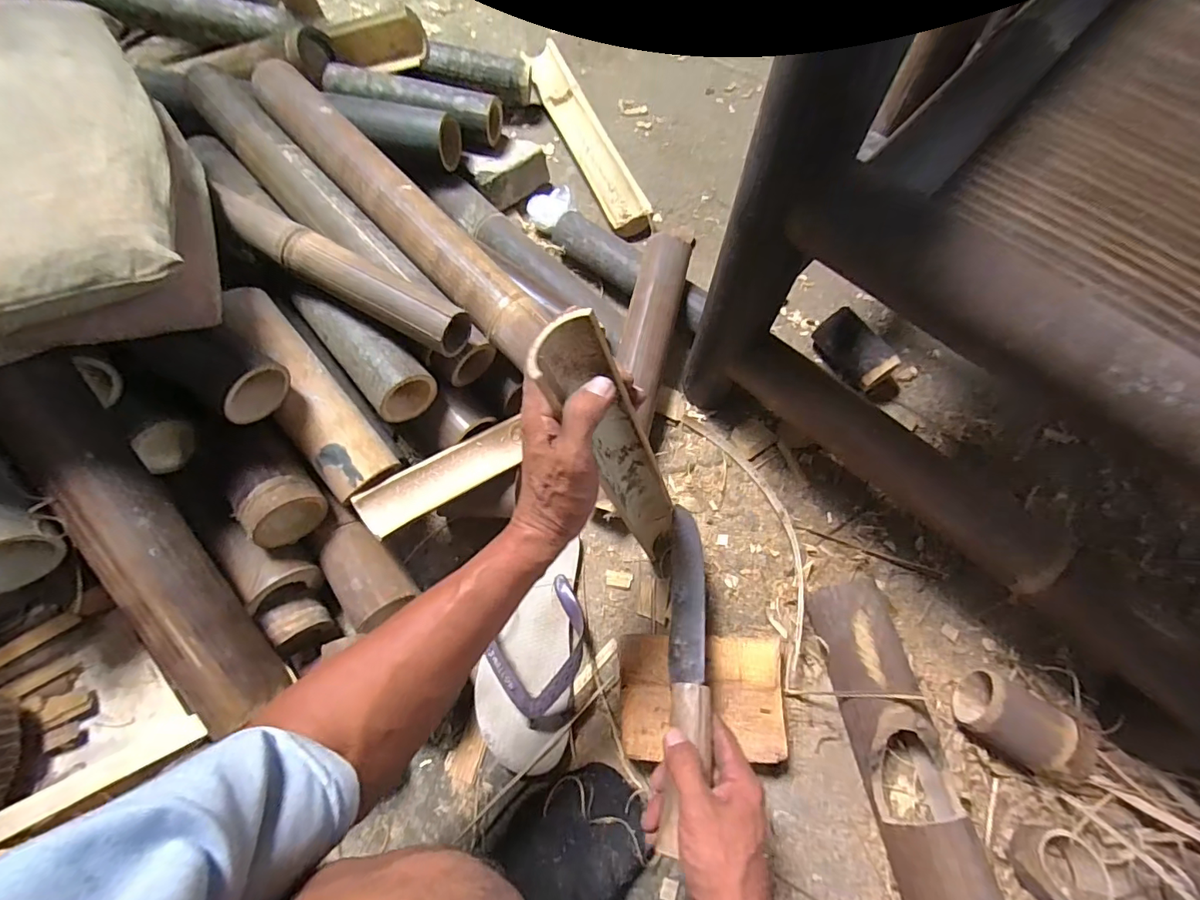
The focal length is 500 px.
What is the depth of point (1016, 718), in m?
0.475
